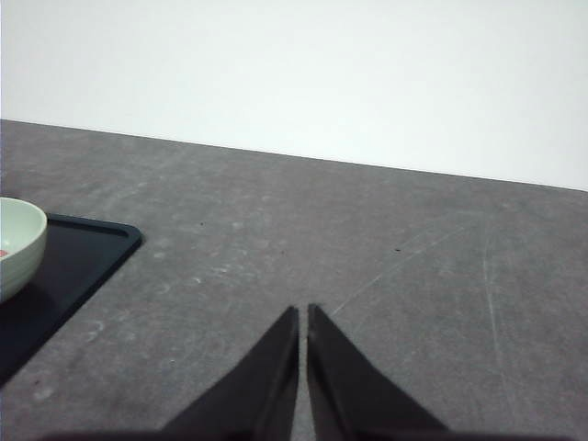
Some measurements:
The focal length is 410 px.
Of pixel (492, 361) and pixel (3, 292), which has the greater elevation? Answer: pixel (3, 292)
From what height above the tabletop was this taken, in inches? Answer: 9.0
